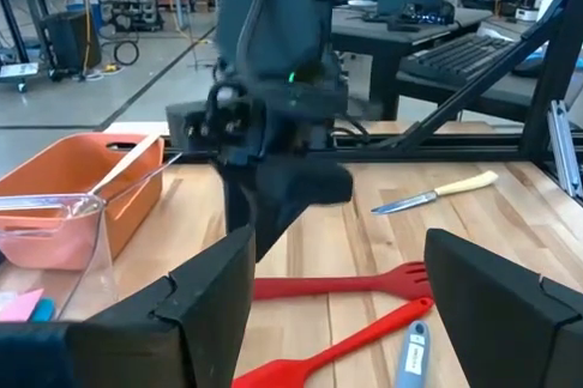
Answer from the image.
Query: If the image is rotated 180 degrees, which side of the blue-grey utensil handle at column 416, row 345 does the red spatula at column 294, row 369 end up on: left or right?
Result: right
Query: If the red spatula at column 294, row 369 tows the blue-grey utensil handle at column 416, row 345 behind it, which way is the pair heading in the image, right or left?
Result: left
